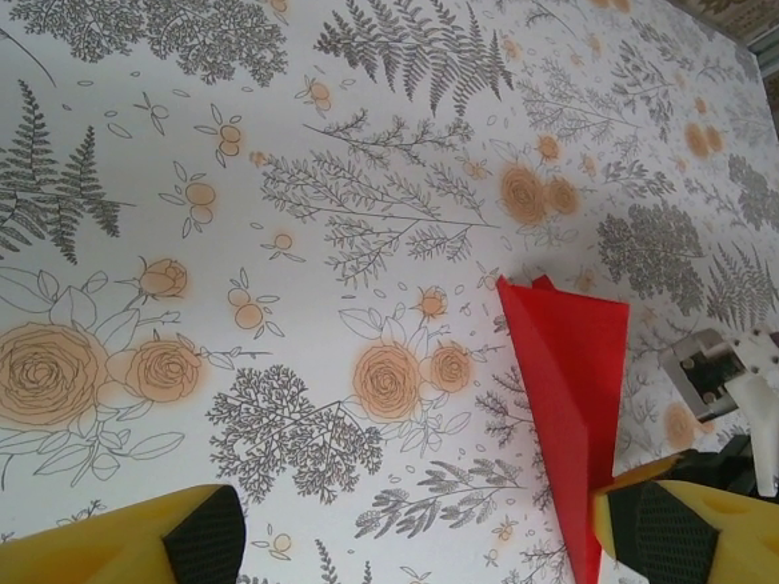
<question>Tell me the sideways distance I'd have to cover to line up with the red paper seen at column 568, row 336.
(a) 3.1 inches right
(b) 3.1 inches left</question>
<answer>a</answer>
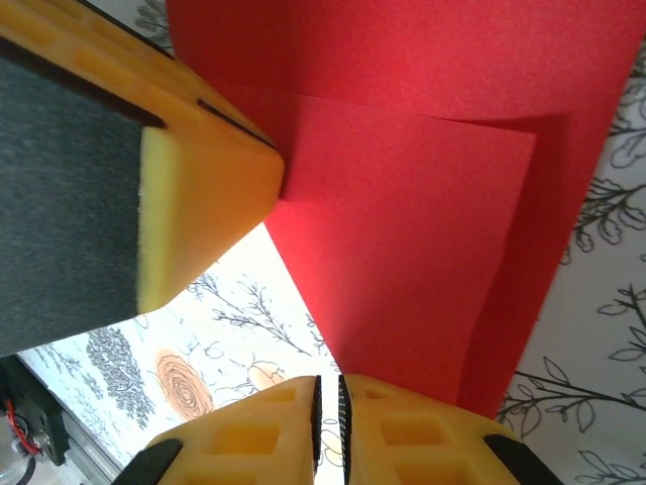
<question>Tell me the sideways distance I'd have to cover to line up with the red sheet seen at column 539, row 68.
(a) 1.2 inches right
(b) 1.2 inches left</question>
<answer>a</answer>
